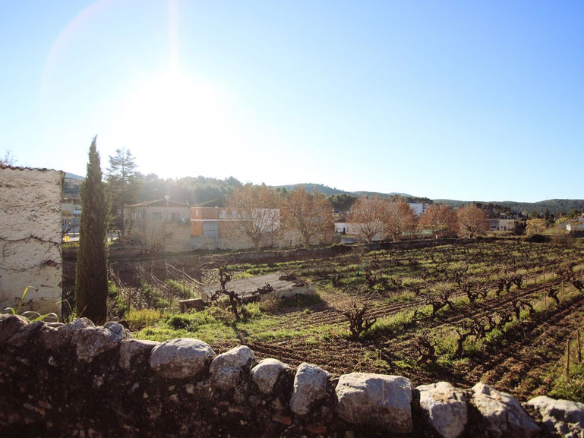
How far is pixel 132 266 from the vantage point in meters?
22.3

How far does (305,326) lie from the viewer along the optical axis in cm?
1009

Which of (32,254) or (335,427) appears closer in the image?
(335,427)

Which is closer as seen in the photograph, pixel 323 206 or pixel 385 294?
pixel 385 294

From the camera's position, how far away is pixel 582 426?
231 cm

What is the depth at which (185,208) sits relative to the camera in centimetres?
3362

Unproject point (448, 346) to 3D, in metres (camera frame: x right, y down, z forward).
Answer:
(3.53, 2.88, 7.93)

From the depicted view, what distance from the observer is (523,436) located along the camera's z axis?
2347mm

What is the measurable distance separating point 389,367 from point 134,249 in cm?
2535

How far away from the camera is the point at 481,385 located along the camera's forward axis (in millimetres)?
2739

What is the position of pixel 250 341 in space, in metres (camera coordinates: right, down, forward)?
(-0.96, 2.87, 8.33)

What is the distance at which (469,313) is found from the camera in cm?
1122

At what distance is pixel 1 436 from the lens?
12.9 feet

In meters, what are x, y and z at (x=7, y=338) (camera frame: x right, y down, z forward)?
(-3.15, 1.33, 3.97)

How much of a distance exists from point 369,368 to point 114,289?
11.9 m

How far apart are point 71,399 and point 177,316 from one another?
6687mm

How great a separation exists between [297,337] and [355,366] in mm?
2268

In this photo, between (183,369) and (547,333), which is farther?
(547,333)

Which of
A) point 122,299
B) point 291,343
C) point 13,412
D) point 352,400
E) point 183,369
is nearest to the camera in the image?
point 352,400

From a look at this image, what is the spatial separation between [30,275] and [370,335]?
27.7 ft

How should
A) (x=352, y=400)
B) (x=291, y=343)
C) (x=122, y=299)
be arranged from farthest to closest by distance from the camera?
(x=122, y=299) → (x=291, y=343) → (x=352, y=400)

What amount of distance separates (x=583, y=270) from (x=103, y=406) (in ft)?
81.4

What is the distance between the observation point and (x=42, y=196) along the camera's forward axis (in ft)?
29.1
